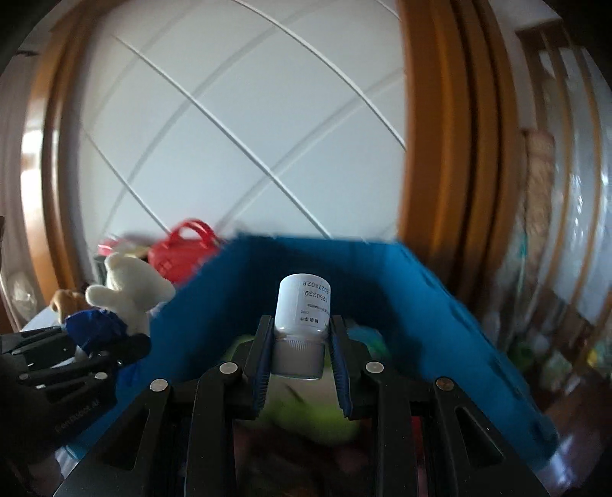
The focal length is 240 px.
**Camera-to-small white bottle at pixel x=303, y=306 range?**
The small white bottle at pixel x=303, y=306 sits about 4.6 inches away.

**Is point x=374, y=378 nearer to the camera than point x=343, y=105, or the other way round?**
Point x=374, y=378 sits closer.

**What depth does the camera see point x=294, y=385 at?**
Approximately 9.5 inches.

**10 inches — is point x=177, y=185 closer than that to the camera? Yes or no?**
no

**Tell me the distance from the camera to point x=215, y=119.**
It's roughly 25.6 inches from the lens.

